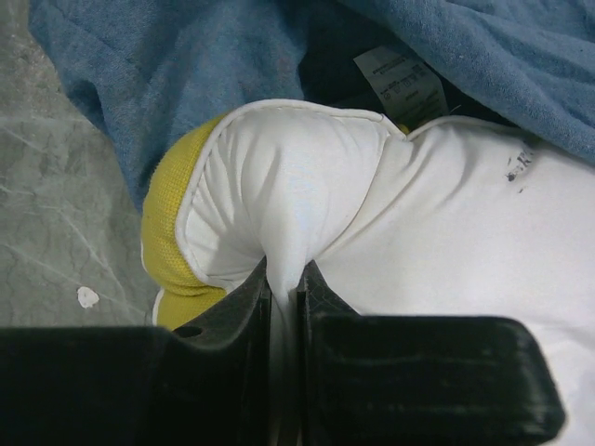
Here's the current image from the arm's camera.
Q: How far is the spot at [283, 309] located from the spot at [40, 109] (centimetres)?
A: Around 15.4 cm.
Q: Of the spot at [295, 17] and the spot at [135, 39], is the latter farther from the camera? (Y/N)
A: N.
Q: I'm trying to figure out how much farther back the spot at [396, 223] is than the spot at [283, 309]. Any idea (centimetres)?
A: Around 4.4 cm.
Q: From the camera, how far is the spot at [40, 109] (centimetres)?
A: Around 16.7 cm.
